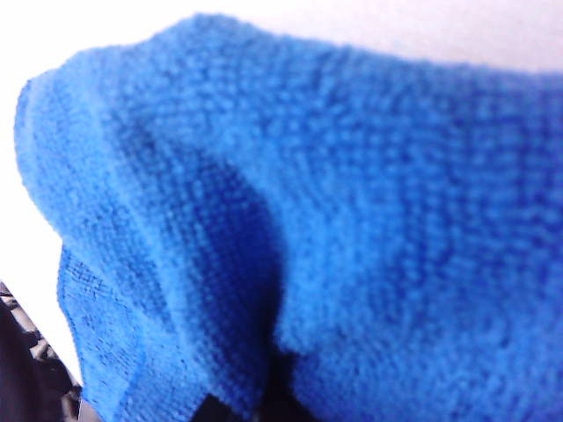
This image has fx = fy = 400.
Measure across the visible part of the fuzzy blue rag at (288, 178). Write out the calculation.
Physical span: about 6.5 cm
Edge pixels: (288, 37), (288, 368)
Span in the image = 368 - 37 = 331 px
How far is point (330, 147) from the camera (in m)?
0.064
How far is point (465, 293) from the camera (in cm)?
6.3
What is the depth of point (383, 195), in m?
0.063
